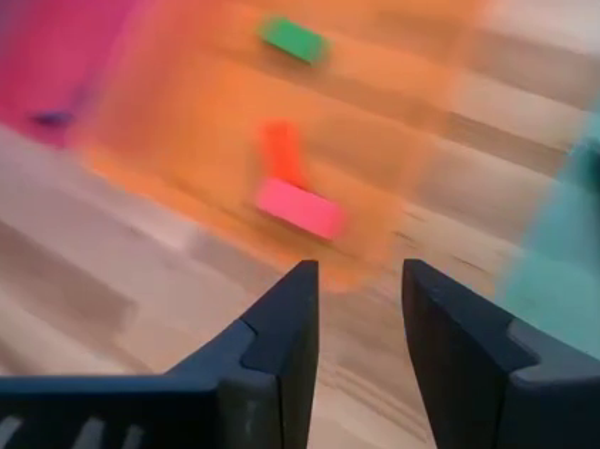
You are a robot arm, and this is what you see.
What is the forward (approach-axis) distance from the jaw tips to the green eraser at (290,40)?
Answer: 23.4 cm.
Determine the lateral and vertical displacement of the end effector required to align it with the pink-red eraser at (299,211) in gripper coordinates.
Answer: 2.4 cm left, 4.9 cm down.
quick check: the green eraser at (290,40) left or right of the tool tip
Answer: Left.
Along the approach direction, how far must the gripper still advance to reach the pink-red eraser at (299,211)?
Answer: 16.5 cm.
